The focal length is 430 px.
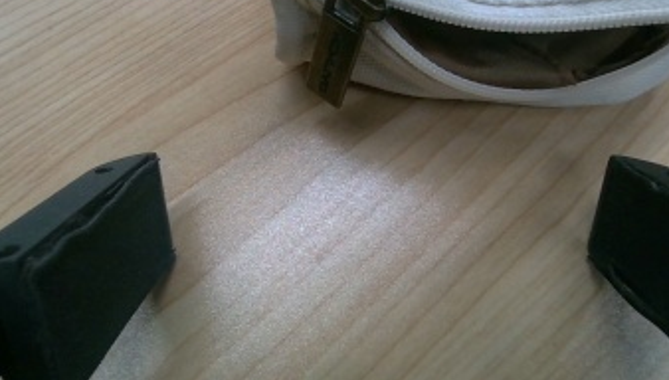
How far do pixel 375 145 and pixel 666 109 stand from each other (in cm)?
7.8

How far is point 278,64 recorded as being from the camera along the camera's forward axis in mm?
115

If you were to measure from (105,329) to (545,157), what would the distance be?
0.099 meters

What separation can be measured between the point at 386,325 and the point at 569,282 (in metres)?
0.042

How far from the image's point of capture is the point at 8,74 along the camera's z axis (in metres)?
0.116

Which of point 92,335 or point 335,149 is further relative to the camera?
point 335,149

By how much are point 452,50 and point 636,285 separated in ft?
0.203

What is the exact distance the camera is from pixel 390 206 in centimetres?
10.0

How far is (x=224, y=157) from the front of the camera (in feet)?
0.346

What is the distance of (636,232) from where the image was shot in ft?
0.242

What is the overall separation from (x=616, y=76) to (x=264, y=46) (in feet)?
0.291

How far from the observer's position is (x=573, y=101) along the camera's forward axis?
10.5 centimetres

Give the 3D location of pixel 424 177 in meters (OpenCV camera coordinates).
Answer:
(0.022, -0.003, 0.103)

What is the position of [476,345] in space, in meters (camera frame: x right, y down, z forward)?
(0.030, 0.032, 0.089)

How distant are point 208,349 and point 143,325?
0.015 meters

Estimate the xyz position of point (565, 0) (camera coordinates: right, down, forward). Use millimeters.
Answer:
(46, -37, 82)

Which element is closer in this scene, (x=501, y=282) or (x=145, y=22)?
(x=501, y=282)

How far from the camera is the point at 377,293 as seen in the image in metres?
0.093

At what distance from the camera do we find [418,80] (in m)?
0.099

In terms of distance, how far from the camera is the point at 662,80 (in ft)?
0.356

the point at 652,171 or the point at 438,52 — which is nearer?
the point at 652,171

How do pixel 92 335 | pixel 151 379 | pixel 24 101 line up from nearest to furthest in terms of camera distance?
pixel 92 335, pixel 151 379, pixel 24 101

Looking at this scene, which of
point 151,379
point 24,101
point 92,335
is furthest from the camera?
point 24,101
